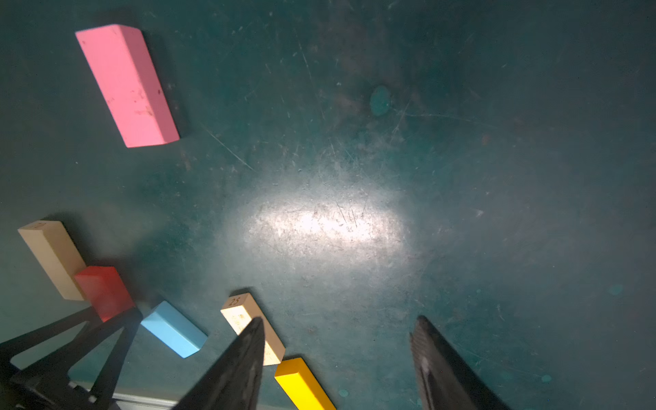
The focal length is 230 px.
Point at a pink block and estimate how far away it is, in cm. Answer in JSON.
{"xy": [112, 44], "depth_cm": 12.7}
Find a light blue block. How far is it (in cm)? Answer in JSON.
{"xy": [165, 322], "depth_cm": 22.6}
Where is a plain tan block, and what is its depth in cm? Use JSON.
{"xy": [65, 255], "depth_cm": 20.8}
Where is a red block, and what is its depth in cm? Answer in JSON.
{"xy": [99, 279], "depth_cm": 21.0}
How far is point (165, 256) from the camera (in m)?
0.209
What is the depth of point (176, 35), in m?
0.137
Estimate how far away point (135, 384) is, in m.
0.311
